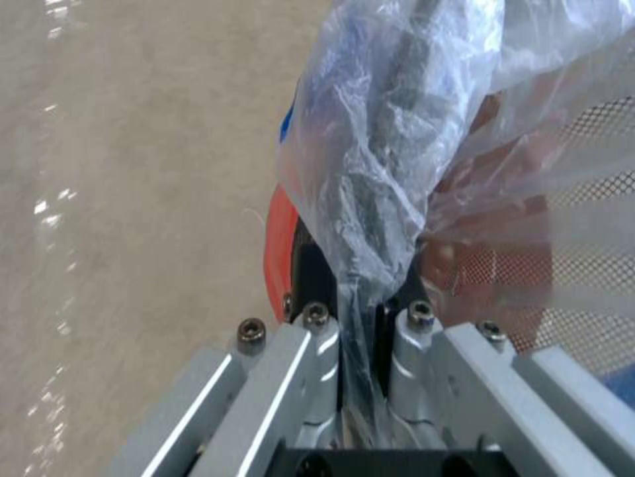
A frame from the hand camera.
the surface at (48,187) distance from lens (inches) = 16.2
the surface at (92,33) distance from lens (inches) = 17.2
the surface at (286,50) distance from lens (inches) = 20.1
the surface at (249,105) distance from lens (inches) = 19.3
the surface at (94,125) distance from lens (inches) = 17.0
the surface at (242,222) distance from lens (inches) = 18.8
